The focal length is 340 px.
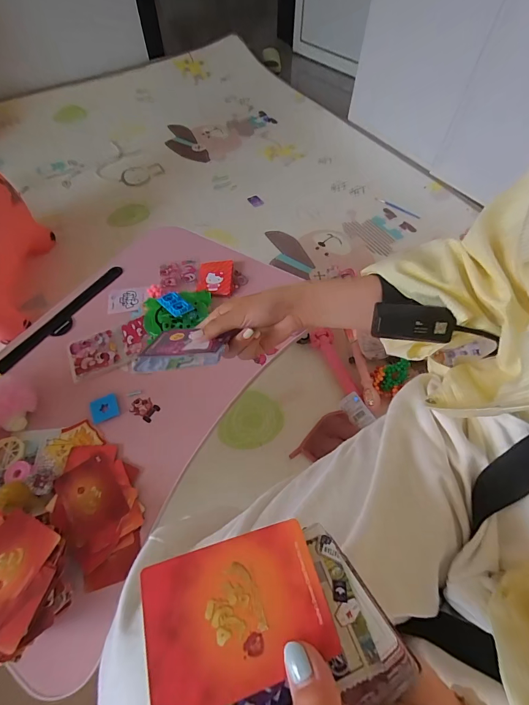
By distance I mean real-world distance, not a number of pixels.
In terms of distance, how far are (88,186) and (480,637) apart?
142.0 cm

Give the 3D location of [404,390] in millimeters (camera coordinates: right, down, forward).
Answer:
(153, 40, 381)

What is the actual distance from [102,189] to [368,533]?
1305mm

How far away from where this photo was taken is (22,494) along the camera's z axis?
385mm

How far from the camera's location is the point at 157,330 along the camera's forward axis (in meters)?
0.520

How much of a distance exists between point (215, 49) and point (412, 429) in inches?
72.42

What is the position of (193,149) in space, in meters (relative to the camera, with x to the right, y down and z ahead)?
(-0.270, -0.782, 1.265)

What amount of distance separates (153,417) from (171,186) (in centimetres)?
94.3

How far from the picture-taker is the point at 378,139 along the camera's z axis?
1126 millimetres

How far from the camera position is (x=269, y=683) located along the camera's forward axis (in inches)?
6.14

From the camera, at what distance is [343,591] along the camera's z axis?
181mm

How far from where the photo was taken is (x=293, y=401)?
765mm

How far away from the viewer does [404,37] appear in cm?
94.4

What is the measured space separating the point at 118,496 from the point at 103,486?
0.022 m

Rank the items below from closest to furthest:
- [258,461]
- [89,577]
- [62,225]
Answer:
[89,577] < [258,461] < [62,225]

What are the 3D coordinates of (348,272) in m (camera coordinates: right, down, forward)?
(0.209, -0.204, 0.855)

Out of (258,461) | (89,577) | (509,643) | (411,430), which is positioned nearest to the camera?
(509,643)

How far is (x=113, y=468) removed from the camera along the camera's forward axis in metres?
0.419

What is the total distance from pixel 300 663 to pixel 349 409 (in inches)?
23.56

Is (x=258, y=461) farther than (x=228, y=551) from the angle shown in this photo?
Yes

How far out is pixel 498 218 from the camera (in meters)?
0.314

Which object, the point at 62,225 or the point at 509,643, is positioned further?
the point at 62,225

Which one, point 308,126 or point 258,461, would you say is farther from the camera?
point 308,126
